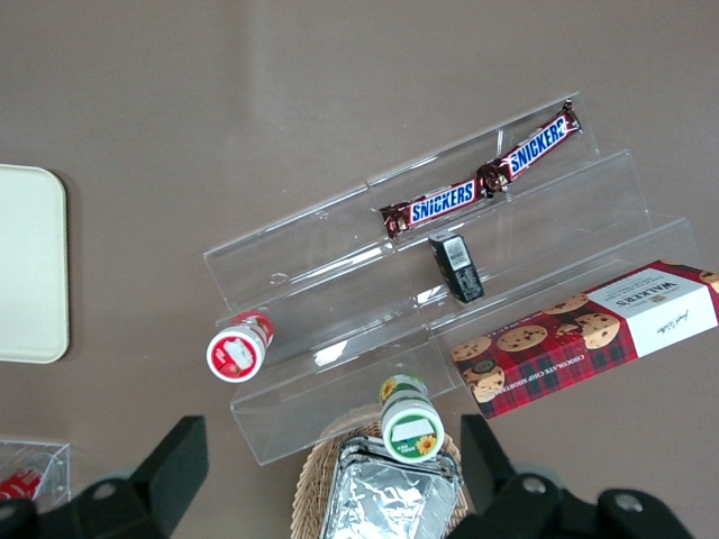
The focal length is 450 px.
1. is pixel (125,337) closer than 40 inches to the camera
yes
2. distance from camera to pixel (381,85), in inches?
21.5 inches
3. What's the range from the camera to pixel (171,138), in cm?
54.9 centimetres
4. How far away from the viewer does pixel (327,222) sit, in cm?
56.5 centimetres
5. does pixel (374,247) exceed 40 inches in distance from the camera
no
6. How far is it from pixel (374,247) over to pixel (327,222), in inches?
2.7 inches
